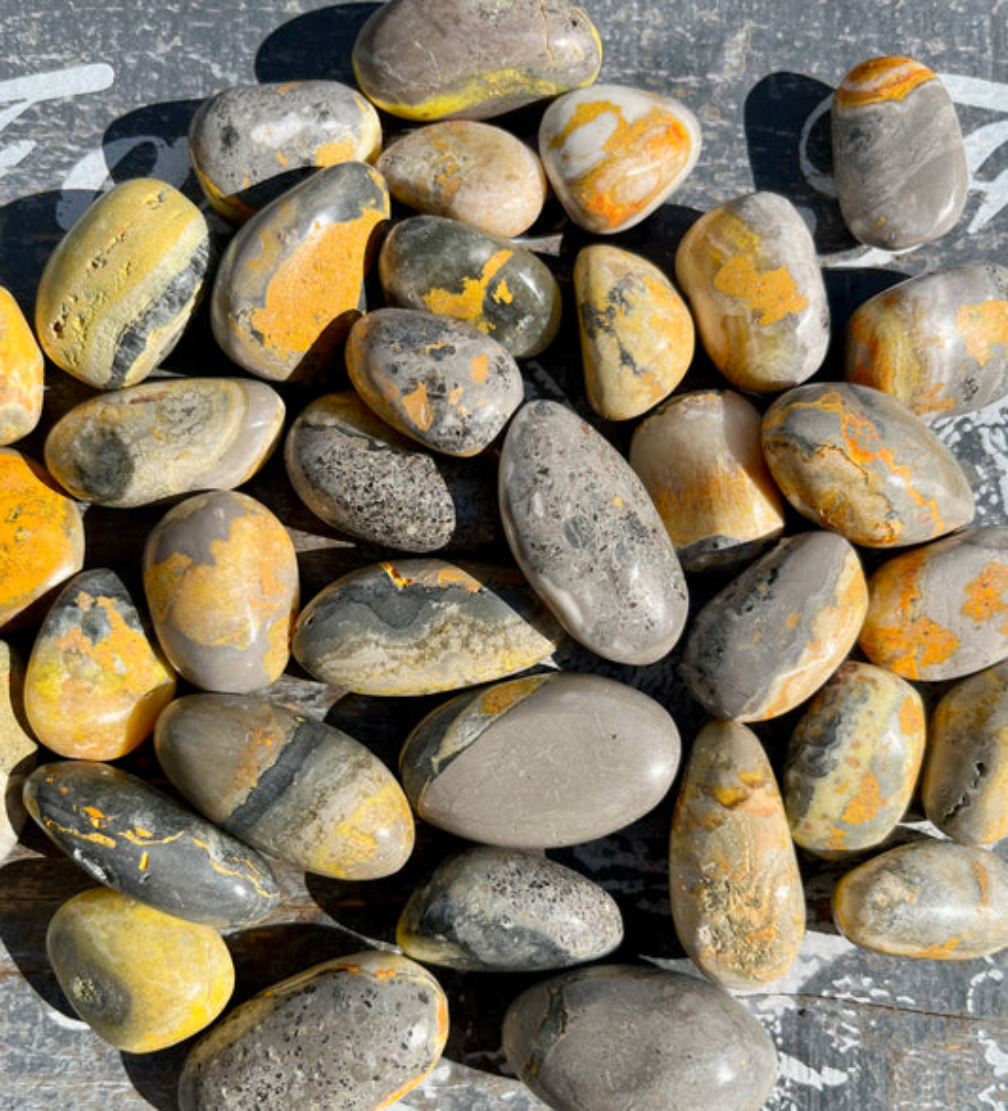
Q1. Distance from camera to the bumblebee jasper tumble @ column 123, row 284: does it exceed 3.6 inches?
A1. yes

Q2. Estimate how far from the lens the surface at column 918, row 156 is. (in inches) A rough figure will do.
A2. 9 inches

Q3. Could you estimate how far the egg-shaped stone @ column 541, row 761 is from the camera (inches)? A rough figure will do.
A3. 9 inches

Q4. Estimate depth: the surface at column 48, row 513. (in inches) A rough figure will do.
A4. 9 inches

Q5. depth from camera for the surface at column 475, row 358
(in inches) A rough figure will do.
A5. 9 inches

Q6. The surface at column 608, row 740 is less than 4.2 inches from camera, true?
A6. no

